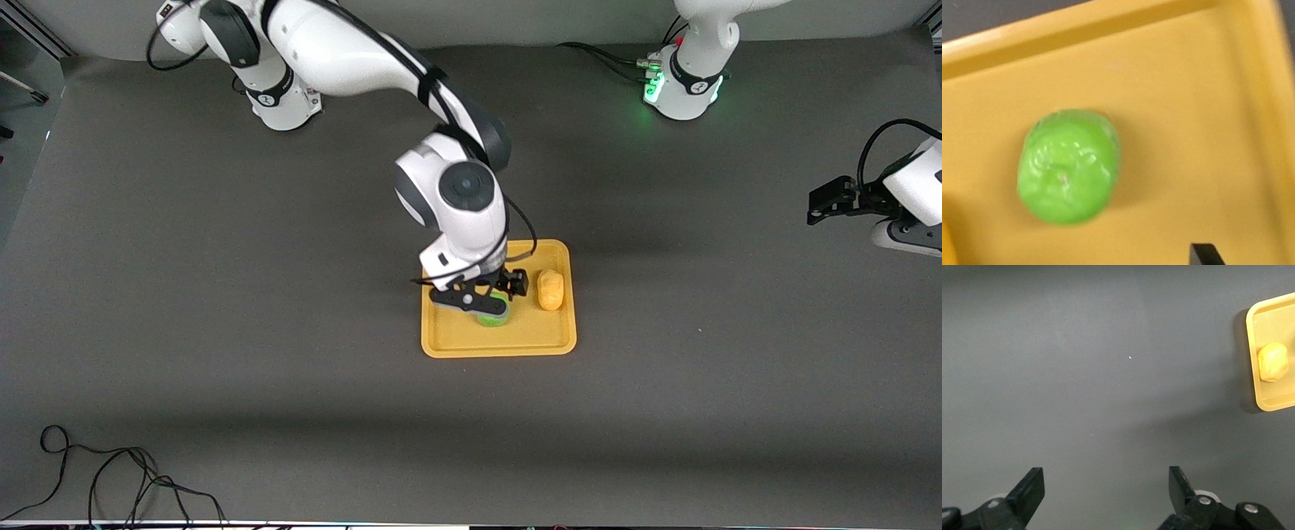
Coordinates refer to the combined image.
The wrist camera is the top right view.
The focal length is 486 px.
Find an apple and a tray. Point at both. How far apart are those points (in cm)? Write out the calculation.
Apple: at (1070, 166), depth: about 28.3 cm
Tray: at (1041, 38), depth: about 32.2 cm
Difference across the image: about 8.2 cm
Depth difference = 32.2 - 28.3 = 3.9 cm
Distance = sqrt(difference across the image^2 + depth difference^2) = sqrt(8.2^2 + 3.9^2) = 9.1 cm
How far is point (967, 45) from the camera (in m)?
0.323
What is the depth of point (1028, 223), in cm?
35.3
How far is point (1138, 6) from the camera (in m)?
0.318
